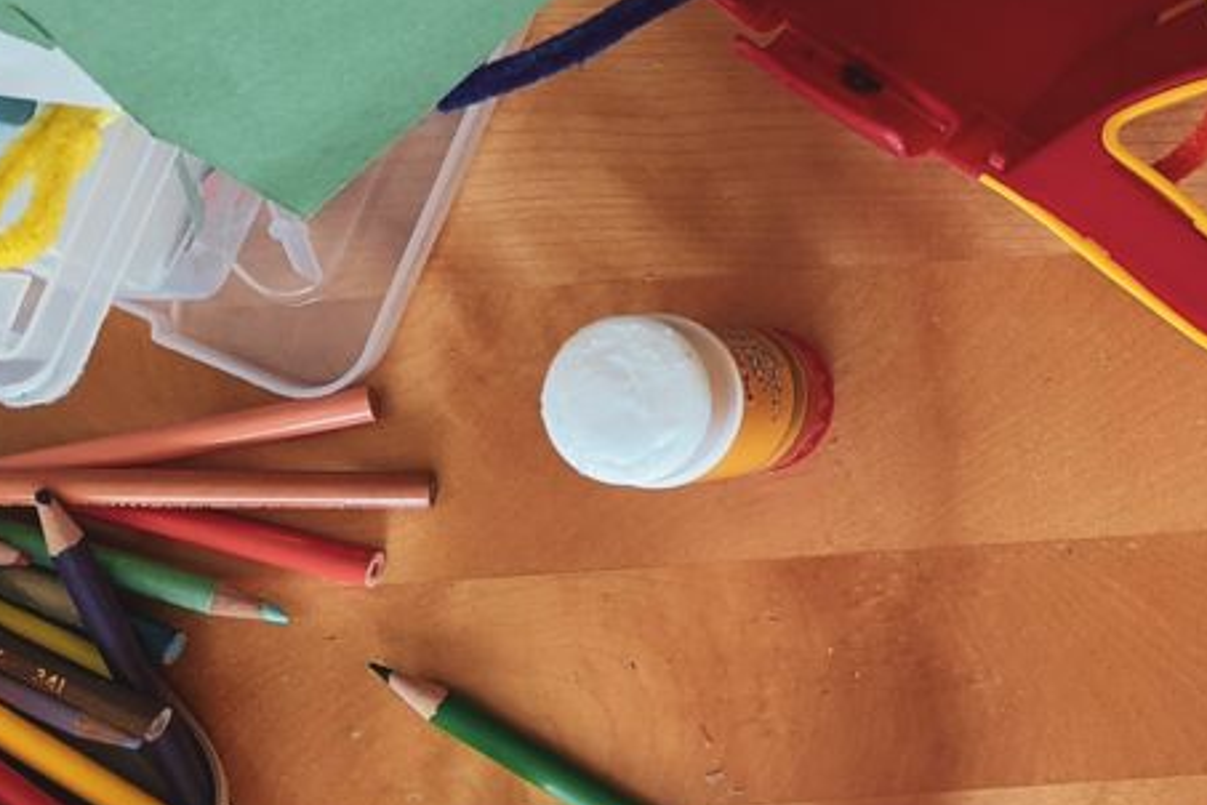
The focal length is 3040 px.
In this image, the depth of the colored pencil at (99, 489) is roughly 72.9 centimetres.
Measured in 3D, the distance from the glue stick at (683, 401) to the yellow colored pencil at (11, 734) is 19.0 centimetres.
The yellow colored pencil at (11, 734) lies at roughly 72.6 centimetres from the camera.
The z-distance from the camera to the glue stick is 65.1 centimetres.
The camera is separated from the spot at pixel (214, 745) by 73.5 centimetres.
